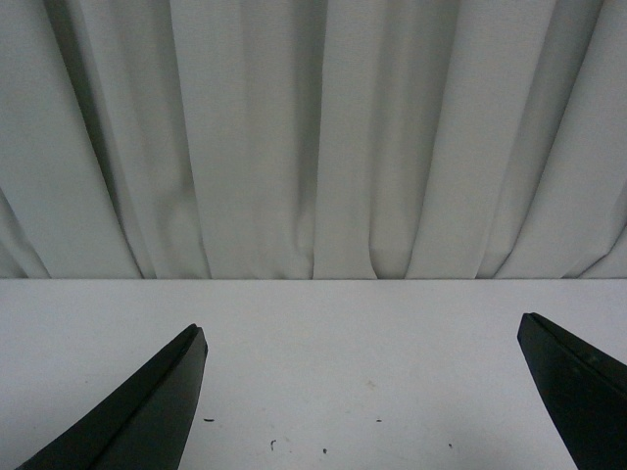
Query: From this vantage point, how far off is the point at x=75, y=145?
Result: about 41.9 centimetres
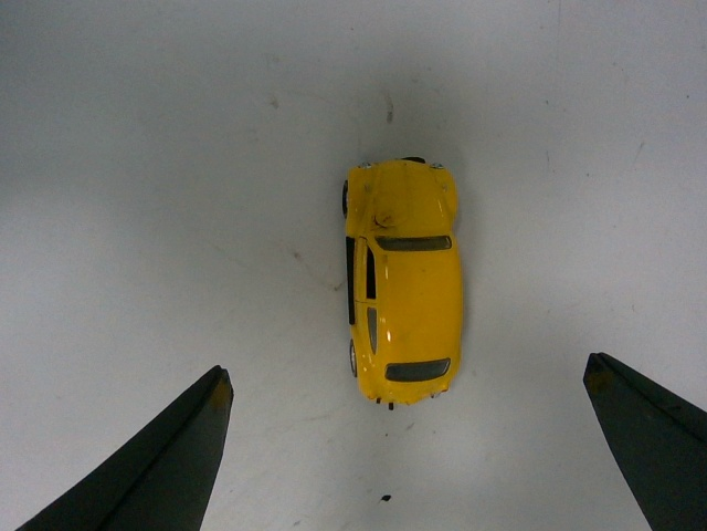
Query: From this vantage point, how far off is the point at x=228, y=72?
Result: about 18.1 centimetres
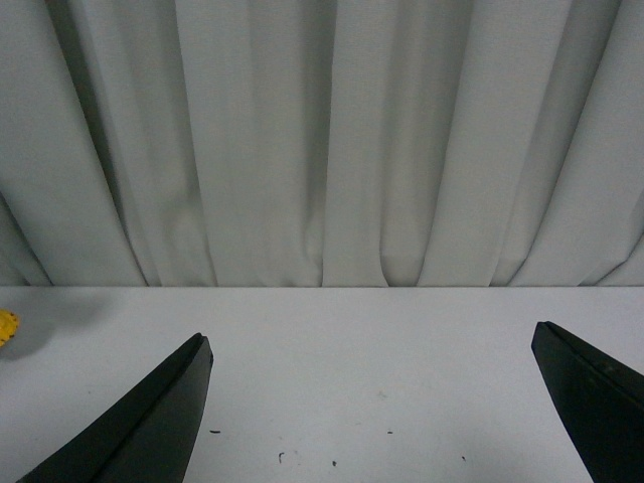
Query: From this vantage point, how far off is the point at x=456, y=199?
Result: about 44.0 centimetres
